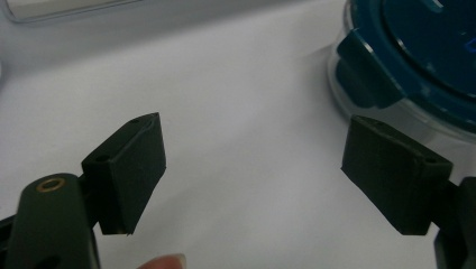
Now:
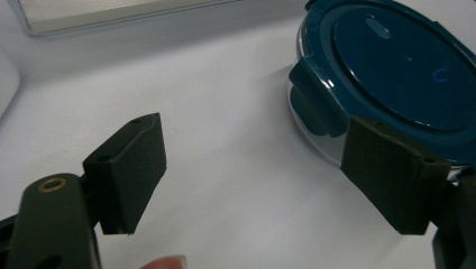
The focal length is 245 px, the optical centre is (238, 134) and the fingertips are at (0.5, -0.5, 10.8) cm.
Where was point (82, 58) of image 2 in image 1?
[72, 46]
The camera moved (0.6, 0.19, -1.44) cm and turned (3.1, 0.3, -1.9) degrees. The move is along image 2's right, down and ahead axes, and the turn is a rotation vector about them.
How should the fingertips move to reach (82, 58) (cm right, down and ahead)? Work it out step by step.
Same point in image 1: (72, 46)
Lens distortion: small
Without the rotation = (72, 46) rotated by (-3.1, -0.3, 1.9) degrees = (76, 55)
Parallax in x = 76 - 82 = -6 px, too small to triangulate
Depth by eye ≈ 18.6 cm
Right of the camera ≈ -12.0 cm
Down from the camera ≈ -5.8 cm
Offset = (right, down, depth) - fingertips = (-12.0, -5.8, 18.6) - (0.5, -0.5, 10.8) = (-12.5, -5.3, 7.8) cm
Would closing now pinch that exact spot? no
